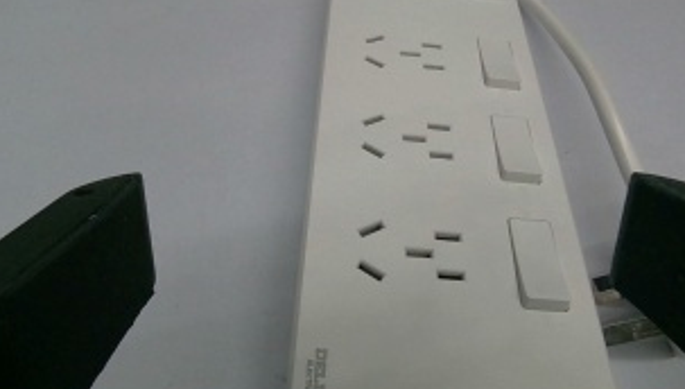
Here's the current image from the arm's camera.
- Distance of the spot at pixel 28,324 from the lens? Report lengths in inches.
- 2.5 inches
- Check whether the distance from the camera to the long white plastic power strip at 437,211 exceeds 3 inches. Return a boolean.
- True
- What's the z-distance of the spot at pixel 170,32 from the camera? Report lengths in inches.
- 9.0 inches
- Work out how far the spot at pixel 50,182 is from the camera's viewpoint. Report lengths in inches.
- 7.1 inches
- How far is the long white plastic power strip at 437,211 located from the spot at pixel 170,32? Report lengths in inches.
- 6.1 inches
- Estimate the distance from the camera to the spot at pixel 367,186. Report lengths in inches.
- 6.2 inches
